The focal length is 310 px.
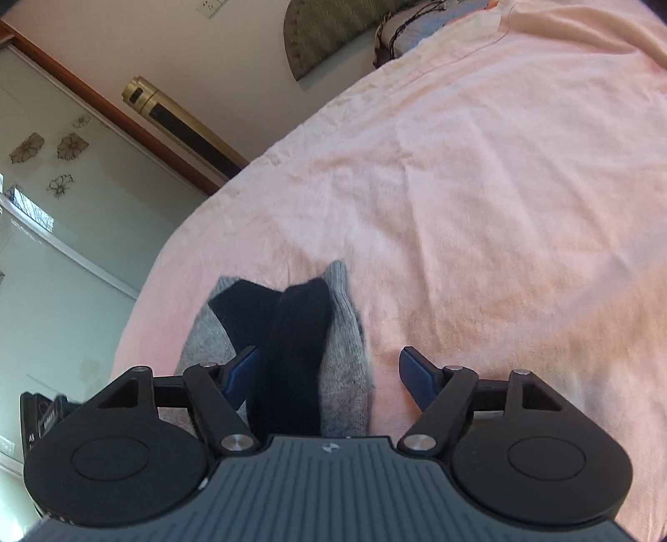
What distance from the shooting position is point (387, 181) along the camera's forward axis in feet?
0.783

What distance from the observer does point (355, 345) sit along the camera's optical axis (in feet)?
0.524

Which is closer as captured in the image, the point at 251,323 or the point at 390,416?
the point at 390,416

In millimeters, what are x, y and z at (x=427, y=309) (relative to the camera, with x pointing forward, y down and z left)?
(154, 15, -50)

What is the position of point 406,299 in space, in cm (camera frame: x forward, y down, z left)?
(16.7, 1.1, -4.2)

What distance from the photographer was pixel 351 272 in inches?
8.39

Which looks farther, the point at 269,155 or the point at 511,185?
the point at 269,155

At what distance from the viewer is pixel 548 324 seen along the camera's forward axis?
0.339 ft

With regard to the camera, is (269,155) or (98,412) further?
(269,155)

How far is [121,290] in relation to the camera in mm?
953

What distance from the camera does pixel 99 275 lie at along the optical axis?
35.10 inches

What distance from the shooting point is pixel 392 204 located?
219mm

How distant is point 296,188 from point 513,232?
10.76 inches

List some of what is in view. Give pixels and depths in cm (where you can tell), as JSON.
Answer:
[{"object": "glass wardrobe door", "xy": [50, 250]}, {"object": "gold tower fan", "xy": [184, 125], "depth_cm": 104.0}]

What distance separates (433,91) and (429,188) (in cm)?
15.3

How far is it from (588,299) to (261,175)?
0.497 meters

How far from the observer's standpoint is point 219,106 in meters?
1.178

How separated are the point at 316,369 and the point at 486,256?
0.346 ft
